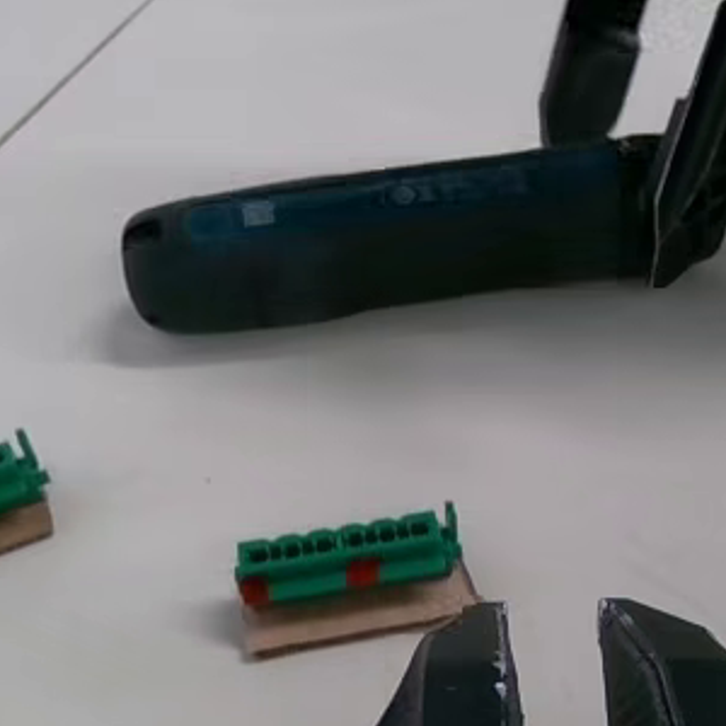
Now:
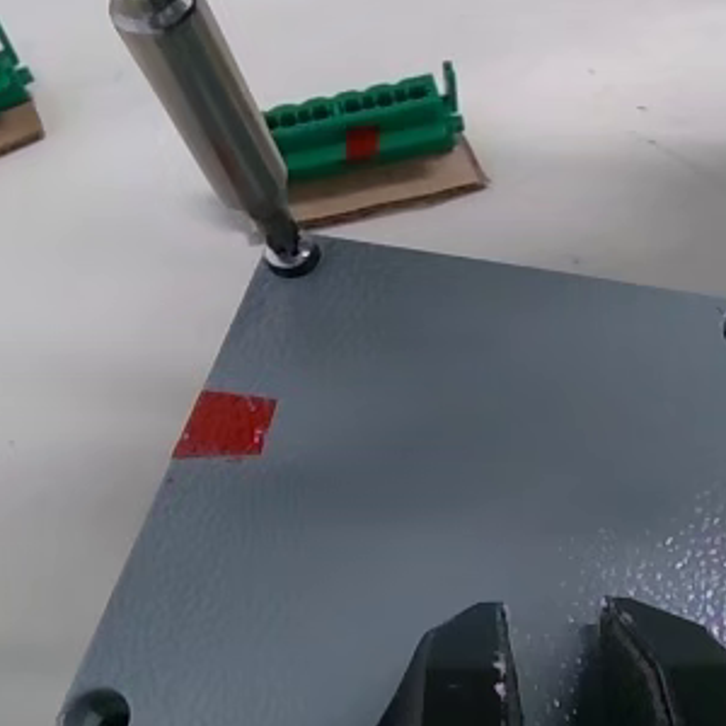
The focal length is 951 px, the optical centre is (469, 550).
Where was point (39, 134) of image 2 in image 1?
[49, 532]
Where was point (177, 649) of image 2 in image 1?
out of view
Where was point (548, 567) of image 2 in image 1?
out of view
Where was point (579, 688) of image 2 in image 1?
out of view
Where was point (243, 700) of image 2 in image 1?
out of view
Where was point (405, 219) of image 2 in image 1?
[401, 642]
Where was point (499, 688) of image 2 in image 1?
on the gripper
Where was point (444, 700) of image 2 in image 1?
on the gripper
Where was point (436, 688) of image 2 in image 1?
on the gripper
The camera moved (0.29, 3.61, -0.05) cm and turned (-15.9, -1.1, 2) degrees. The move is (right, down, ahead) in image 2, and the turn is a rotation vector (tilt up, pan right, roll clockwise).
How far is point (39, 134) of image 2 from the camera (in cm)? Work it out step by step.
Same point in image 1: (49, 532)
Lens distortion: too large to triangulate
Depth: about 22.6 cm
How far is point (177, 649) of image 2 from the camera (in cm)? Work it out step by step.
Same point in image 1: out of view, so can't triangulate
Depth: about 10.3 cm
